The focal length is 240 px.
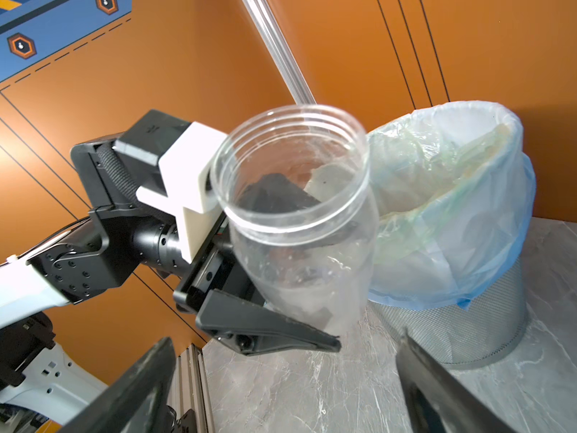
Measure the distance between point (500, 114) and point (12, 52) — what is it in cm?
87.8

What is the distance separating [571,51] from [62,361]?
80.3 cm

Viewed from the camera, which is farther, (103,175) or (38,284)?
(38,284)

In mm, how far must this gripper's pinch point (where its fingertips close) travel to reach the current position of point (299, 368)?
470

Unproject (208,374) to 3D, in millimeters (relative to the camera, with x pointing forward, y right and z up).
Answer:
(631, -205, -379)

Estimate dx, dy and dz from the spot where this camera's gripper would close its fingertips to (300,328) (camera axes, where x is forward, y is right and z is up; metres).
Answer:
(0.039, 0.007, -0.009)

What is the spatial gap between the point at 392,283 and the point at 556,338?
0.252 meters

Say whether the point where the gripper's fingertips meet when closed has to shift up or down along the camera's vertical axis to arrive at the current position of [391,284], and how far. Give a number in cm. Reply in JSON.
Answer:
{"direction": "down", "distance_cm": 2.2}

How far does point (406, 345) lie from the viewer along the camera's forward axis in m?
0.091

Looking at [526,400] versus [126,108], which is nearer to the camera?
[526,400]

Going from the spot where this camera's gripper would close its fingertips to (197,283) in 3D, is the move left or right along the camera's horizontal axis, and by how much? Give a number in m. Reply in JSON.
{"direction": "left", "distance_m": 0.058}

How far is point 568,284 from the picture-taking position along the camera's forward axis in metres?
0.359

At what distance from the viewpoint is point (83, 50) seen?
1.800 feet

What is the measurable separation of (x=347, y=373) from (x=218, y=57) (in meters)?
0.779

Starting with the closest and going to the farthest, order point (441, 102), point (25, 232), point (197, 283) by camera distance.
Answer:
point (197, 283)
point (441, 102)
point (25, 232)

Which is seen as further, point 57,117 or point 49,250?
point 57,117

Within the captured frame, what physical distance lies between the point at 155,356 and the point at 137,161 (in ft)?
0.247

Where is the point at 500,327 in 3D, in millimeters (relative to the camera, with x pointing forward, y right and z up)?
(317, 272, -132)

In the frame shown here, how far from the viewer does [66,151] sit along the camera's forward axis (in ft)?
1.877

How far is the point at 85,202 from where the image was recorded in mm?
607

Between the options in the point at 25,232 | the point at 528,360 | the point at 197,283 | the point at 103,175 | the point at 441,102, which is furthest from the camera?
the point at 25,232

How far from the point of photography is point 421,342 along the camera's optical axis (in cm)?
35.8

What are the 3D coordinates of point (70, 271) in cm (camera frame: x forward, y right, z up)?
(20.8, -18.8, -4.4)

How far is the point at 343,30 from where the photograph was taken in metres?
0.545

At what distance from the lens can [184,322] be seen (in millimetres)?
746

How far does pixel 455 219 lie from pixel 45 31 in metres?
0.833

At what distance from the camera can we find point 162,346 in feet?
0.286
